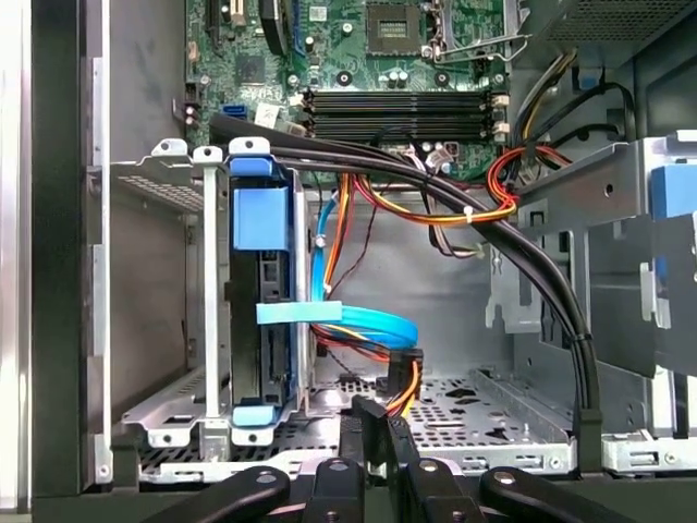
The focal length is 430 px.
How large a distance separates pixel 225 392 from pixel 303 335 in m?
0.043

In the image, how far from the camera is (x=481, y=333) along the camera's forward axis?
34.2cm

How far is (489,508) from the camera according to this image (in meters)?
0.105

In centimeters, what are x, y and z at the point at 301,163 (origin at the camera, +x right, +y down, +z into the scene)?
(-2.8, -6.0, 25.3)

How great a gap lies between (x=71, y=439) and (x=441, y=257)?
26.6 cm

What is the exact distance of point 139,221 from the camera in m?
0.254

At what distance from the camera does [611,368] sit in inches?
8.14

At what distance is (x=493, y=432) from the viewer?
217 millimetres

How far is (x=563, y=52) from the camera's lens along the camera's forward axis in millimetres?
317

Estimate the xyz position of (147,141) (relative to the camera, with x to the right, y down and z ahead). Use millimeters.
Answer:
(-124, -77, 263)

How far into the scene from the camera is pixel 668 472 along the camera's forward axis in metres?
0.174

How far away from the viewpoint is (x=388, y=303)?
13.43 inches

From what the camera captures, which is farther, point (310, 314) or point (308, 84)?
point (308, 84)

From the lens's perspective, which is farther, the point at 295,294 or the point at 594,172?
the point at 594,172

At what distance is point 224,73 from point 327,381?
0.247 m

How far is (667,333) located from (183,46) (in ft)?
1.167

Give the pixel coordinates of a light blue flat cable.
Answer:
(359, 318)

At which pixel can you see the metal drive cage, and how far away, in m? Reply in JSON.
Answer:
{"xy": [211, 294], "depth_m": 0.186}

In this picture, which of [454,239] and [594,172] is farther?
[454,239]
